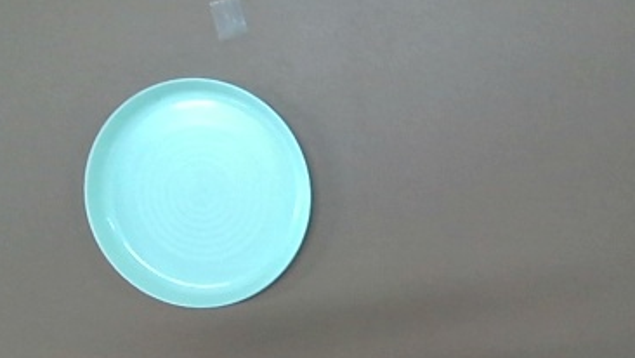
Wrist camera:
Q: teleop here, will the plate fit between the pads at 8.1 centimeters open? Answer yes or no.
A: no
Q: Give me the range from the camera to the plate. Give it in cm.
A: 55
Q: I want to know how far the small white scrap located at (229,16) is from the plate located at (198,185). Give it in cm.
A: 14
